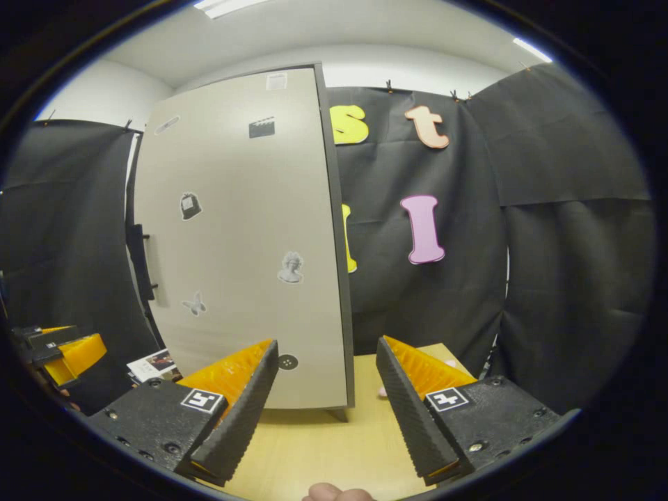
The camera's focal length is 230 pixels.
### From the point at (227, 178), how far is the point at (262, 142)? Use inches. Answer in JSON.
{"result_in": 3}

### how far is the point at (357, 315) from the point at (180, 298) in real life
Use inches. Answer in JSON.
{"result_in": 28}

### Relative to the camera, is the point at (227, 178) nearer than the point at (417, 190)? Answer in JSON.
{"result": true}

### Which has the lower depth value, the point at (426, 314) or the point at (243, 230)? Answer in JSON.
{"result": "point at (243, 230)"}

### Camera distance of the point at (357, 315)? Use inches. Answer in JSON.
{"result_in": 35}

